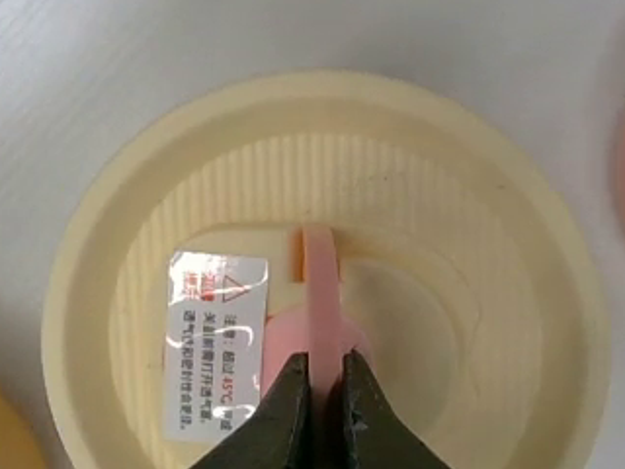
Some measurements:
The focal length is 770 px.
Any idea how far the spot at (514, 309) is from the spot at (174, 372), in mm?
Answer: The spot at (514, 309) and the spot at (174, 372) sit about 70 millimeters from each other.
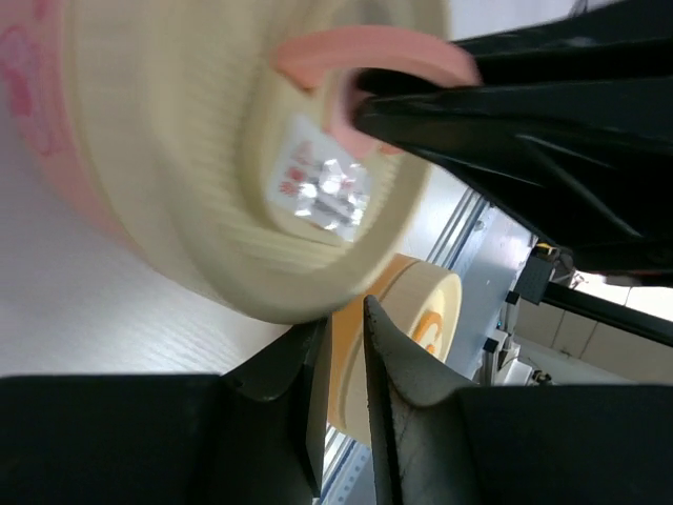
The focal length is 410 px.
Any idea how far the spot at (505, 237) is from the spot at (204, 355), in mm?
Answer: The spot at (505, 237) and the spot at (204, 355) sit about 601 millimeters from each other.
